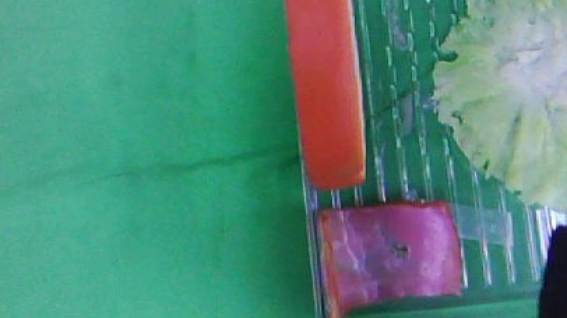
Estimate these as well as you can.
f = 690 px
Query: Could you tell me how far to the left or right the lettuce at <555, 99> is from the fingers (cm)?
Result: 13.1 cm to the right
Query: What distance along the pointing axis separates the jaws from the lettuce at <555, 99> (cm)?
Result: 18.4 cm
